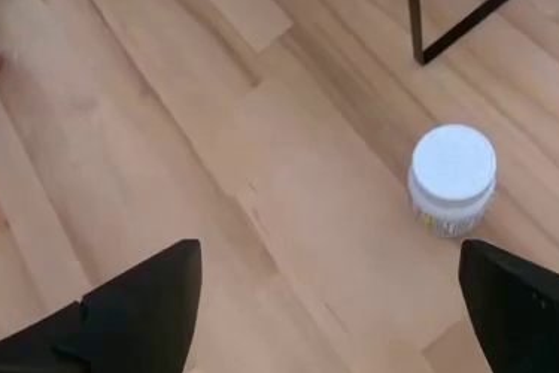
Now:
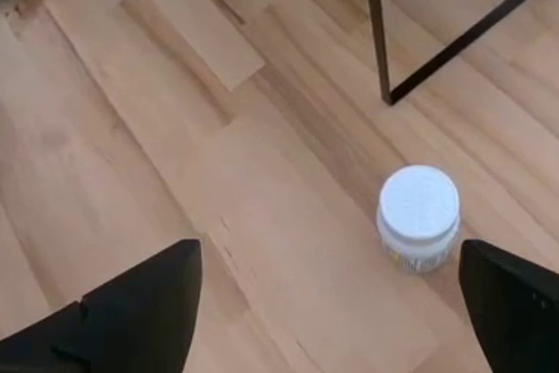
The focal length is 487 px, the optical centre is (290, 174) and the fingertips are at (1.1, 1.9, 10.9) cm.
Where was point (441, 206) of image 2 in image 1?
[476, 167]
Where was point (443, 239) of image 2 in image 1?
[478, 201]
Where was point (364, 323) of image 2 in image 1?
[394, 285]
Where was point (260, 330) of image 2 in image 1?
[288, 292]
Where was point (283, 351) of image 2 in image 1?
[312, 312]
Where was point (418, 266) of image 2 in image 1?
[450, 229]
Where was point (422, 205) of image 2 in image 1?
[457, 165]
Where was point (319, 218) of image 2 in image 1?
[348, 180]
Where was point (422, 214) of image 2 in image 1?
[456, 175]
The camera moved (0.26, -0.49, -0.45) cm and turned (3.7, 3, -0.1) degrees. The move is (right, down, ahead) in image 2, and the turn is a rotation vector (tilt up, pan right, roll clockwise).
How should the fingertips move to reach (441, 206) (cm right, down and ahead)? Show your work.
Same point in image 1: (476, 167)
Lens distortion: small
Without the rotation = (476, 167) rotated by (-3.7, -3, 0.1) degrees = (448, 199)
Shift in x = 448 - 441 = 7 px, too small to triangulate
Depth by eye: about 26.6 cm
Right of the camera = (x - centre x) * depth / focal length = (441 - 290) * 26.6 / 487 = 8.2 cm
Down from the camera = (y - centre y) * depth / focal length = (206 - 174) * 26.6 / 487 = 1.7 cm
Offset = (right, down, depth) - fingertips = (8.2, 1.7, 26.6) - (1.1, 1.9, 10.9) = (7.1, -0.2, 15.7) cm
Is that point where the fingertips would close? no
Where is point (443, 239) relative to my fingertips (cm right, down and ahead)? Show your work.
Same point in image 1: (478, 201)
Lens distortion: small
Without the rotation = (478, 201) rotated by (-3.7, -3, 0.1) degrees = (450, 232)
Shift in x = 450 - 443 = 7 px, too small to triangulate
Depth by eye: about 27.2 cm
Right of the camera = (x - centre x) * depth / focal length = (443 - 290) * 27.2 / 487 = 8.5 cm
Down from the camera = (y - centre y) * depth / focal length = (239 - 174) * 27.2 / 487 = 3.6 cm
Offset = (right, down, depth) - fingertips = (8.5, 3.6, 27.2) - (1.1, 1.9, 10.9) = (7.4, 1.7, 16.3) cm
Is that point where the fingertips would close? no
